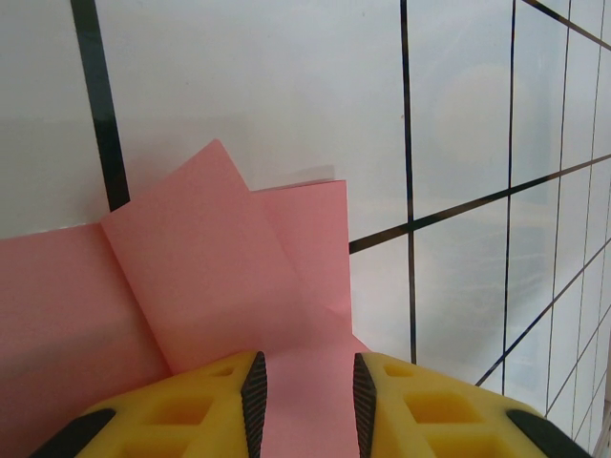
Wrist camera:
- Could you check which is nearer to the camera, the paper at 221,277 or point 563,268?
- the paper at 221,277
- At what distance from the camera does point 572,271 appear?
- 32.8 cm
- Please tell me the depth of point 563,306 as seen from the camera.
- 31.8 cm
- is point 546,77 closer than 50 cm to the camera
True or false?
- true
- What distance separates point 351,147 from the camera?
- 11.5 cm
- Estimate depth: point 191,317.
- 8.1 cm
